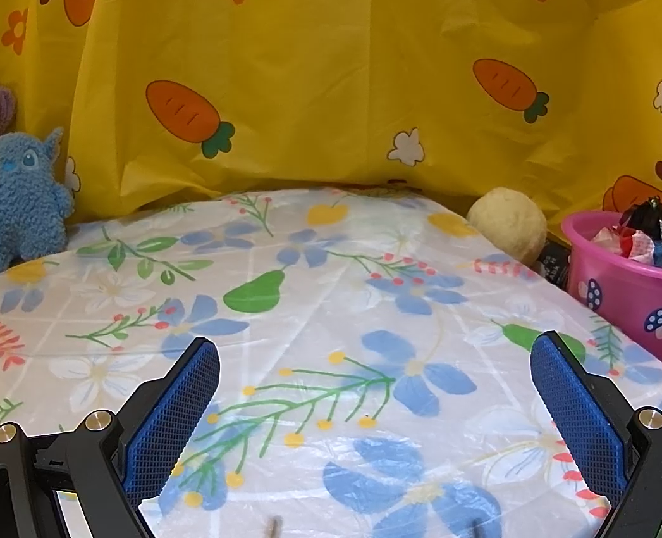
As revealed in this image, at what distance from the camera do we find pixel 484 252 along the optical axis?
18.64 inches

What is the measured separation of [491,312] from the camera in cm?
36.1

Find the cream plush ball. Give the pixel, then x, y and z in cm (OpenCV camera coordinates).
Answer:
(507, 223), at (27.3, -6.8, 55.1)

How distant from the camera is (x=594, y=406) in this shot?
67 millimetres

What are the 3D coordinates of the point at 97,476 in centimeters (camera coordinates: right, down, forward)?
(-4.7, 4.2, 5.8)

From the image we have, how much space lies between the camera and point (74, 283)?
394 mm

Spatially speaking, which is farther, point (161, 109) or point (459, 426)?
point (161, 109)

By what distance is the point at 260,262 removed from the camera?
0.454 metres

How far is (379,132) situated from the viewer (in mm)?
530

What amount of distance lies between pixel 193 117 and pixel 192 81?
0.058 metres

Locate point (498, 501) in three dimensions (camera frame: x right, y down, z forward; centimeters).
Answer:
(9.4, 14.2, 18.4)

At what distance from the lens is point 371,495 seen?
19.7 cm

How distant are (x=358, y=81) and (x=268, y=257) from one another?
26.5cm

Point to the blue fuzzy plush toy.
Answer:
[14,204]

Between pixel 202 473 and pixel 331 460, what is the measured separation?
0.268 feet

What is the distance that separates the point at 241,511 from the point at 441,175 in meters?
0.561

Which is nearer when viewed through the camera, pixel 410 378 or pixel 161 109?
pixel 410 378

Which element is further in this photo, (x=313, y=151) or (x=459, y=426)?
(x=313, y=151)

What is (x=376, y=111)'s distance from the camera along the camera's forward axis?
51.0 cm
